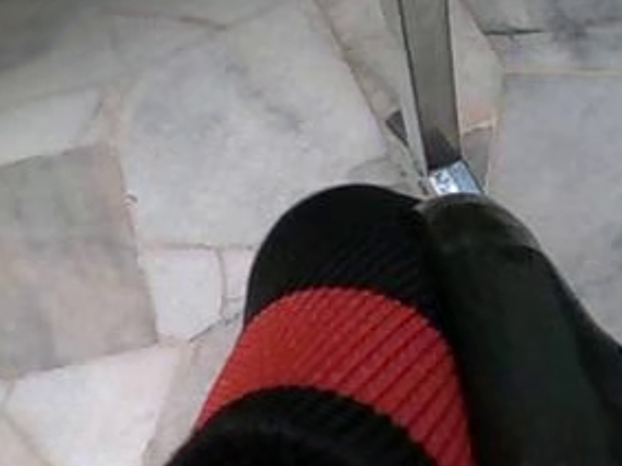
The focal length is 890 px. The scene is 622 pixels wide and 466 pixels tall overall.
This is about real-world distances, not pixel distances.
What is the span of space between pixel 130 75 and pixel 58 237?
0.685ft

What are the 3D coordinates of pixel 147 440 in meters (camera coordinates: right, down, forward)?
(-0.152, 0.194, 0.815)

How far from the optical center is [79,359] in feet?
2.85

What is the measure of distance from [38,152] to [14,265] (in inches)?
5.55

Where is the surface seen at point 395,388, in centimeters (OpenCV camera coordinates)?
(0.6, 1.2, 6.7)

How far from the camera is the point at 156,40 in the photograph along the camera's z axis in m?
1.03

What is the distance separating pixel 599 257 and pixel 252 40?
17.61 inches

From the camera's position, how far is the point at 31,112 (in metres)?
1.03

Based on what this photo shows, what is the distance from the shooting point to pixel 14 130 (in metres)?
1.02

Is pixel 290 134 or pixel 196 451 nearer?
pixel 196 451

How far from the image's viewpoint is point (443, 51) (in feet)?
1.19

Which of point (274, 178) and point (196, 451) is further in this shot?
point (274, 178)

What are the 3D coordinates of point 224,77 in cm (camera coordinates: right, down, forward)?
(-9.5, -16.9, 98.0)

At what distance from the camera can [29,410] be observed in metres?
0.86

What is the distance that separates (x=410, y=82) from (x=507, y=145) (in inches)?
19.68

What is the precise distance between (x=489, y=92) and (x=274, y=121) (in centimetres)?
22.1

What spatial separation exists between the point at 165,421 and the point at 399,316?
2.574 feet

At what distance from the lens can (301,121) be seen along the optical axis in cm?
92.8

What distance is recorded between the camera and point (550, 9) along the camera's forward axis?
90.8 cm

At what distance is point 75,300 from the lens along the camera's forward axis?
902 mm
